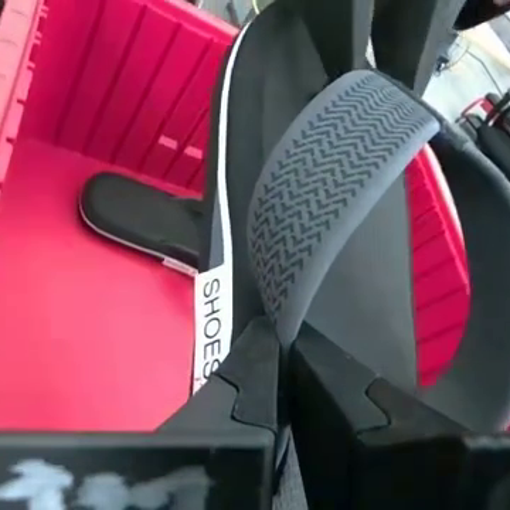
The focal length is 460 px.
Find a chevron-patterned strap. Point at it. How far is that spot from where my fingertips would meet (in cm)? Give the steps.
Where the fingertips would meet: pixel (278, 336), depth ≈ 10.9 cm
Chevron-patterned strap: pixel (360, 132), depth ≈ 10.8 cm
Ahead = object depth - fingertip depth = 10.8 - 10.9 = -0.1 cm
Right of the fingertips ≈ 1.9 cm
Down from the fingertips ≈ -4.8 cm
Total distance = √(ahead² + right² + down²) = √((-0.1)² + 1.9² + (-4.8)²) = 5.2 cm
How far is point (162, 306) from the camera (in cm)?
47.0
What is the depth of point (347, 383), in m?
0.071
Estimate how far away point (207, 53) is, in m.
0.419
